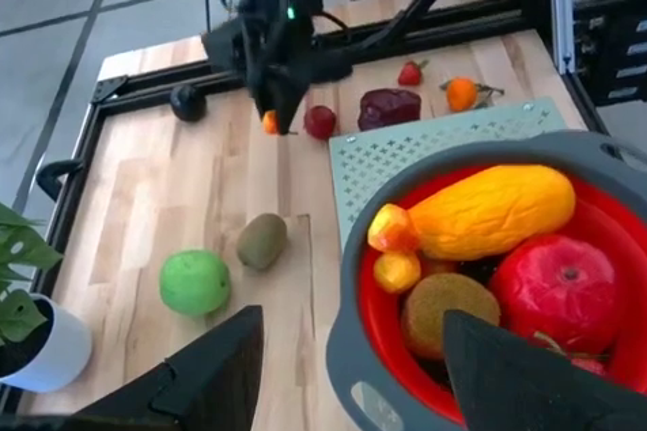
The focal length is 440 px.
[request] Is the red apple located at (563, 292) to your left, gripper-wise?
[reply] no
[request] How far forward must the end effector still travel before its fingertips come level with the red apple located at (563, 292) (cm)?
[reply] The gripper's remaining advance to be level with the red apple located at (563, 292) is 12.8 cm.
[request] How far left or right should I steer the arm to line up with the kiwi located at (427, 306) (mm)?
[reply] In the left-right direction, the kiwi located at (427, 306) is displaced from the claw by 56 mm right.
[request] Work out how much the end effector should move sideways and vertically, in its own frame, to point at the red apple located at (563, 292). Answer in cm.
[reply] To line the gripper up with the red apple located at (563, 292) in its own frame, it should move 13.1 cm right and 5.2 cm down.
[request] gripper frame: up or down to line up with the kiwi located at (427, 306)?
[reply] To aim directly at the kiwi located at (427, 306), the end effector must shift, in its own frame, down.
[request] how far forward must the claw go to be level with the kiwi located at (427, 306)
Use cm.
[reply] The gripper's remaining advance to be level with the kiwi located at (427, 306) is 13.4 cm.
